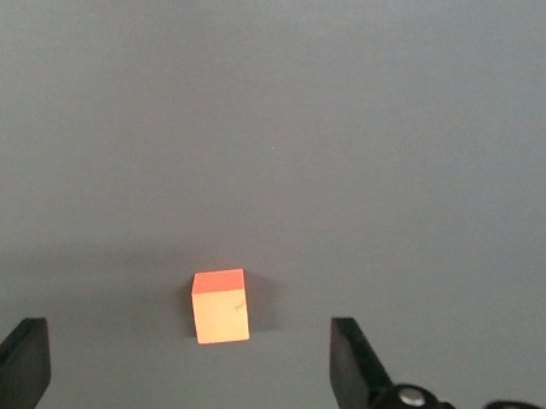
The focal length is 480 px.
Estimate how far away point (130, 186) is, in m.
0.58
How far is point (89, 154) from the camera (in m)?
0.58
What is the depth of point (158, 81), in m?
0.56
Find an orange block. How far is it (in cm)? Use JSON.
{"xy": [217, 290], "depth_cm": 55.2}
